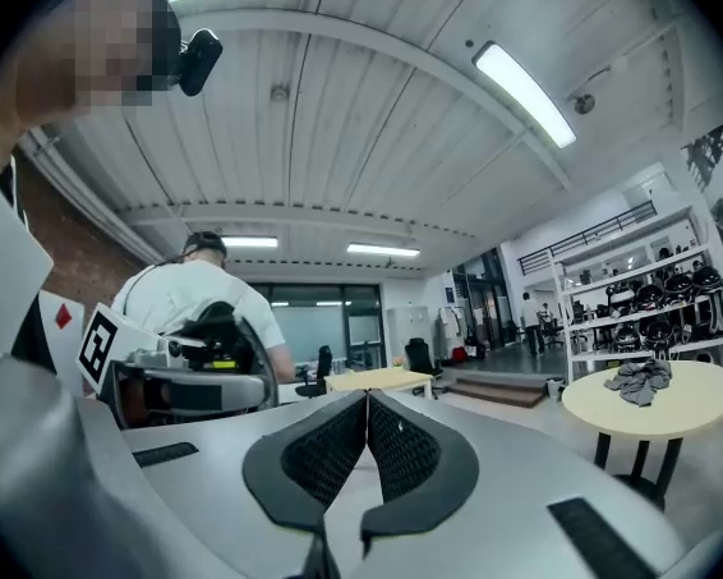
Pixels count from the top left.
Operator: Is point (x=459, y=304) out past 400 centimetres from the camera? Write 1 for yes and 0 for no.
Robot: 1
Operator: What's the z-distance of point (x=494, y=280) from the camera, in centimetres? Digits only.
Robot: 600.6
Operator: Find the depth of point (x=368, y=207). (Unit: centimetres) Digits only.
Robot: 245.0
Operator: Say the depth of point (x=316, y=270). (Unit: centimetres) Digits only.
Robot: 419.7
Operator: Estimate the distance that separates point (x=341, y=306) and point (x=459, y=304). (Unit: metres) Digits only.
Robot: 3.402
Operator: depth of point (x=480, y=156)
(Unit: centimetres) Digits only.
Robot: 158.9
